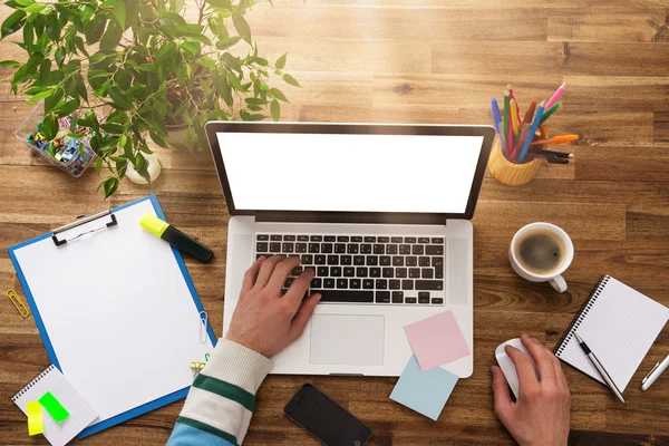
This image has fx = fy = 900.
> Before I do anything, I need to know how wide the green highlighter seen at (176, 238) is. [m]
0.02 meters.
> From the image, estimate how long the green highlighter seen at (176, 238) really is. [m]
0.12 meters.
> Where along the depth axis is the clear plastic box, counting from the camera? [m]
1.33 meters.
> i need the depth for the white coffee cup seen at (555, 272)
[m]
1.25 meters.
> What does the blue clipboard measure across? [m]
0.23 meters.
